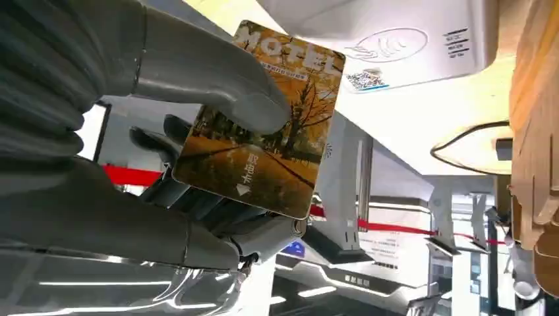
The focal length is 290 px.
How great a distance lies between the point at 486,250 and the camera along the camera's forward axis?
4750 mm
